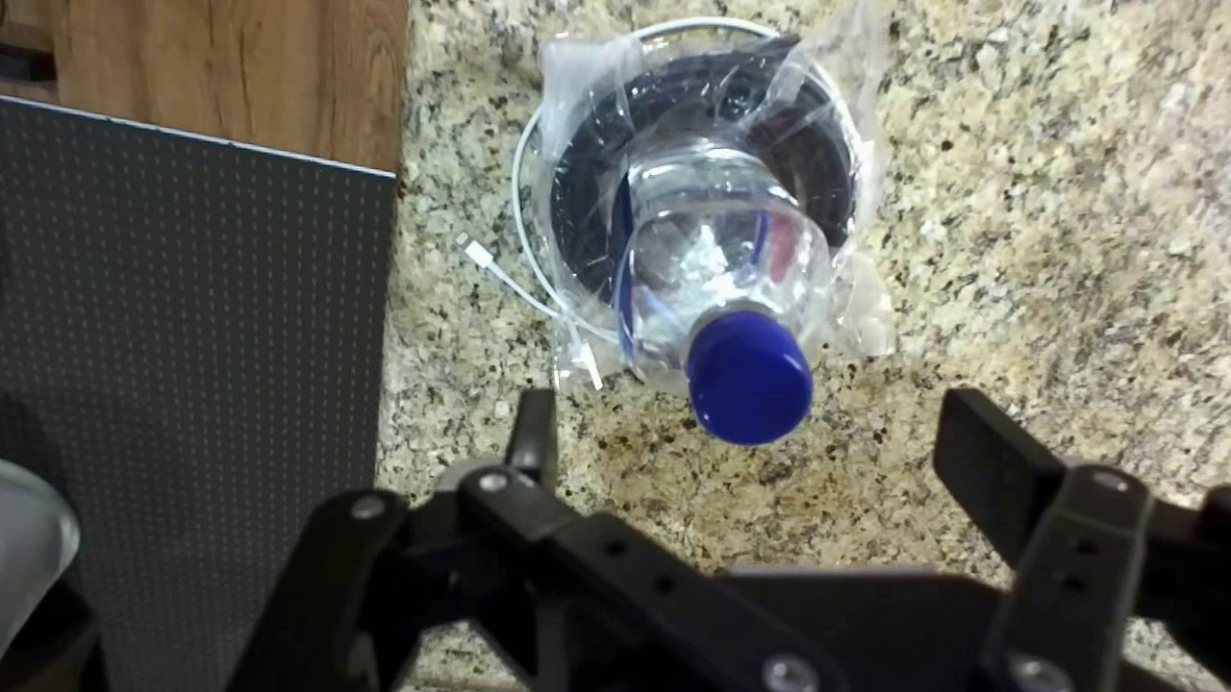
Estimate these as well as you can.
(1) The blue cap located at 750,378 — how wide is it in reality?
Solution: ~1.1 inches
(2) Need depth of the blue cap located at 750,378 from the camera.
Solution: ~6.7 inches
